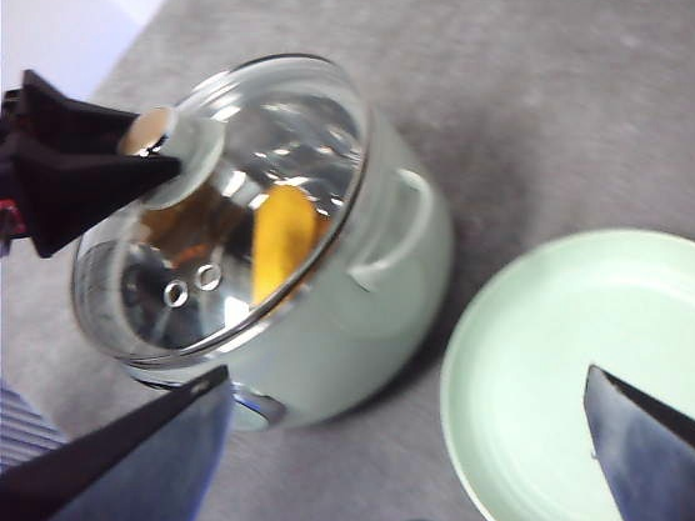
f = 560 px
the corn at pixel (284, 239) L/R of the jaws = left
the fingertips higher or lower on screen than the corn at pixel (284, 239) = lower
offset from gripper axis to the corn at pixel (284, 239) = 9.1 centimeters left, 5.5 centimeters down
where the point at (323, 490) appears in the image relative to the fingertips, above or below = below
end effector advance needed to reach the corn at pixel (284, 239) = 27.6 centimeters
